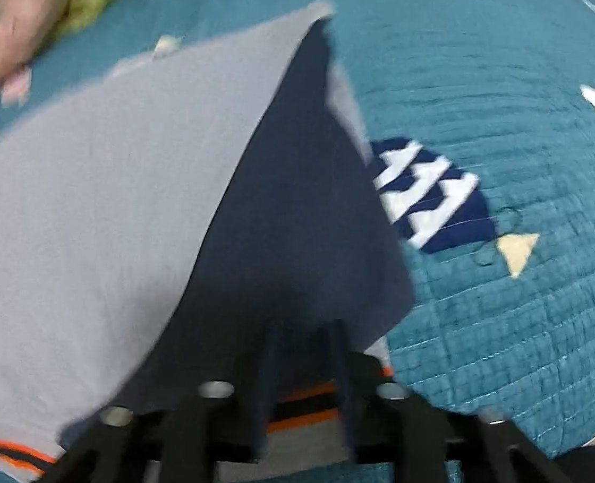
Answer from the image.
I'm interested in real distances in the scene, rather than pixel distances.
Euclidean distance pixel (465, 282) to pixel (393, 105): 13 cm
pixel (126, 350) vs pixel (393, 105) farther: pixel (393, 105)
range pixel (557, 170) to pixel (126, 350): 30 cm
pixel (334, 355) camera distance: 10 cm
